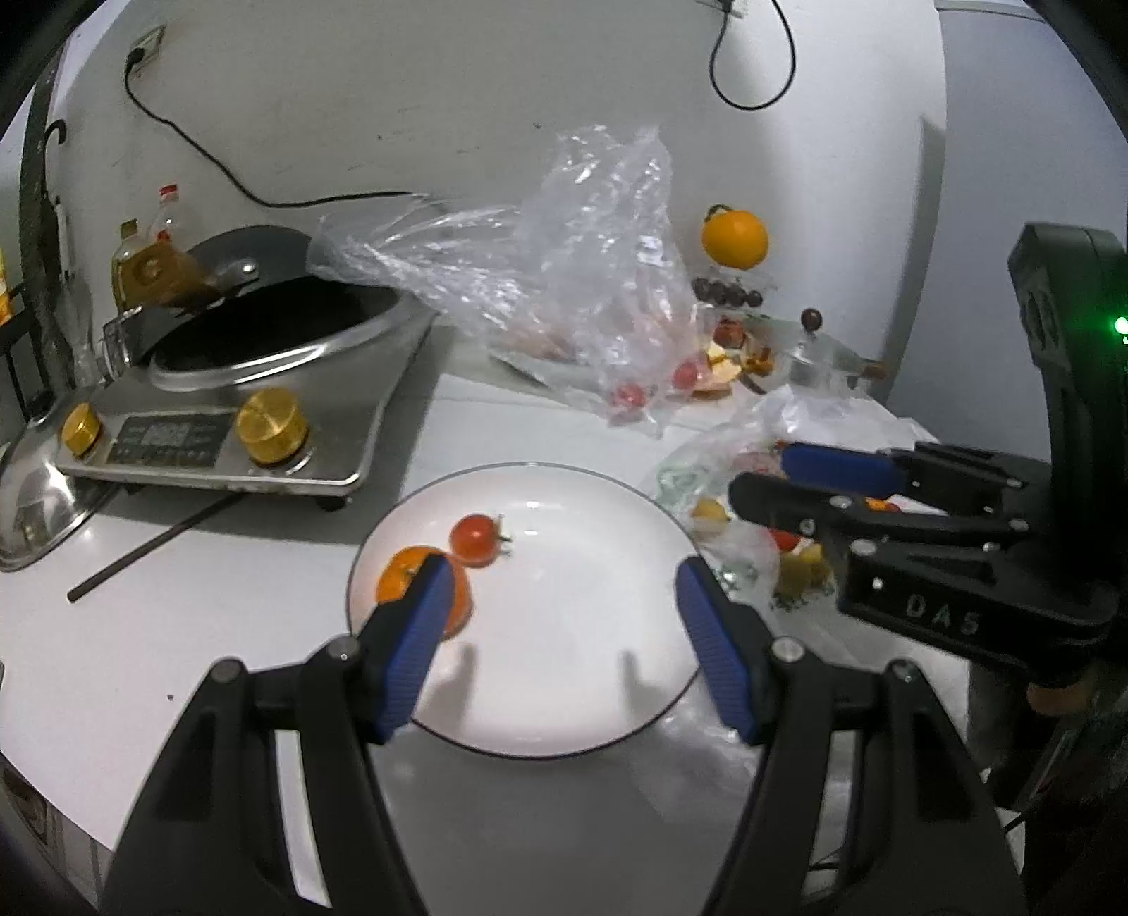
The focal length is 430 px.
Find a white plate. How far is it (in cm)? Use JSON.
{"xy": [565, 691], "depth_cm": 17.2}
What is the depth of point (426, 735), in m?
0.154
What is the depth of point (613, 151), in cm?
30.7
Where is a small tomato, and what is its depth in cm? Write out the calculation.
Pixel: (476, 540)
Edge pixels: (472, 514), (479, 567)
Span in the image = sqrt((479 - 472)**2 + (567 - 514)**2) = 53 px
True span ~ 2.8 cm
Depth = focal length * true span / span in the image = 430 * 2.8 / 53 = 22.7 cm
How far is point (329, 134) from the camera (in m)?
0.427
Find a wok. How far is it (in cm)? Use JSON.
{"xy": [273, 251], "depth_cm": 32.3}
